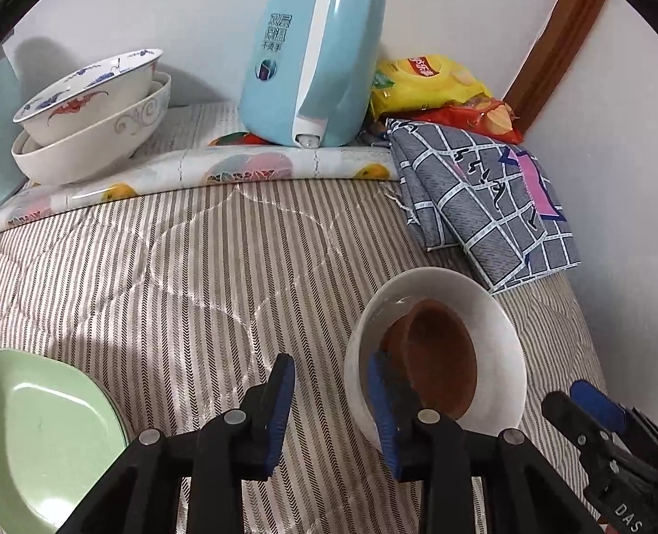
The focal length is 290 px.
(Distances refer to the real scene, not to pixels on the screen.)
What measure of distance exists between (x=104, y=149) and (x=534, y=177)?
48.5cm

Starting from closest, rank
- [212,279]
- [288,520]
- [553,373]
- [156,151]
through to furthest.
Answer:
[288,520], [212,279], [553,373], [156,151]

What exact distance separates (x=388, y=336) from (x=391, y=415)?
7.9 centimetres

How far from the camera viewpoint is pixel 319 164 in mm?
258

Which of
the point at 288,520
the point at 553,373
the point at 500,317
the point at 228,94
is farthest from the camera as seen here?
the point at 228,94

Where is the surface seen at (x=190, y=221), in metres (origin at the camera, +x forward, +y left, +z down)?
(0.221, 0.115, -0.040)

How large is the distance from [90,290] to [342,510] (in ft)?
0.786

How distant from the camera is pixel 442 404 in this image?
0.464ft

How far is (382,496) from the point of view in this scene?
13.9 centimetres

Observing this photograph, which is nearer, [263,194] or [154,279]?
[154,279]

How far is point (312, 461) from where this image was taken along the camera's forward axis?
147 mm

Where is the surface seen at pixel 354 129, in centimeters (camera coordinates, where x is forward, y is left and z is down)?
(29.7, -2.8, -15.6)

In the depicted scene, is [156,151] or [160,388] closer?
[160,388]

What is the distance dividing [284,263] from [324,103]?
0.138 m

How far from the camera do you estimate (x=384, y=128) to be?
0.322 metres

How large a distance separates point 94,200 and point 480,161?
393 mm

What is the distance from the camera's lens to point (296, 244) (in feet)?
0.759

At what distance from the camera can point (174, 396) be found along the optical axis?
0.488 ft

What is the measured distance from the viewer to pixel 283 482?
136 millimetres

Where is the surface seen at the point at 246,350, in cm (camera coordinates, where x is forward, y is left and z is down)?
(17.8, 5.4, 5.4)

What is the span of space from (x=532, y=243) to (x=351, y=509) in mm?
321

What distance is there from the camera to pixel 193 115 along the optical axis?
1.010 ft

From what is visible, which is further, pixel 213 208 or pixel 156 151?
pixel 156 151
